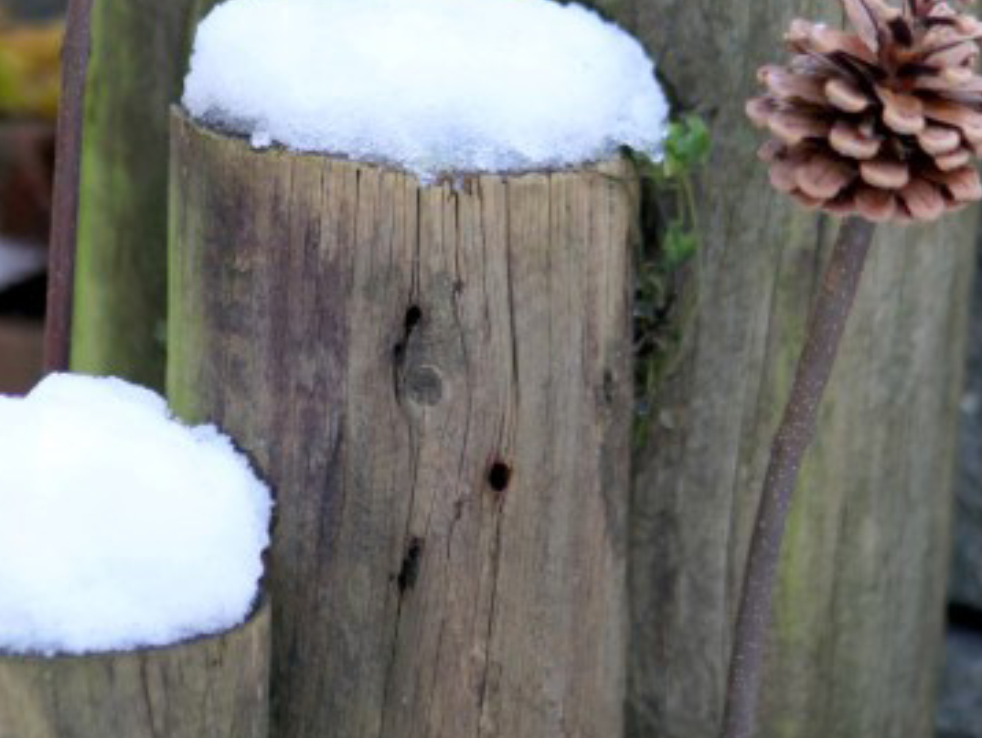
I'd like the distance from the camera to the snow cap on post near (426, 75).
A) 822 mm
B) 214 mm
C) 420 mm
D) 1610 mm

A)

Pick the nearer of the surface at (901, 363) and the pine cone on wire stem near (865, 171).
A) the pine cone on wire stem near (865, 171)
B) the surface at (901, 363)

A)

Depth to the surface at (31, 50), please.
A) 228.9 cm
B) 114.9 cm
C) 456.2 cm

B)

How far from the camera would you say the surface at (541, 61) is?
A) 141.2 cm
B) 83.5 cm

B)

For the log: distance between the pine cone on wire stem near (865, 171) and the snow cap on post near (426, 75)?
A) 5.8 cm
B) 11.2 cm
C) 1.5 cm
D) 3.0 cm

B)

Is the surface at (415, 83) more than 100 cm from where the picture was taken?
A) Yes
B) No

B)

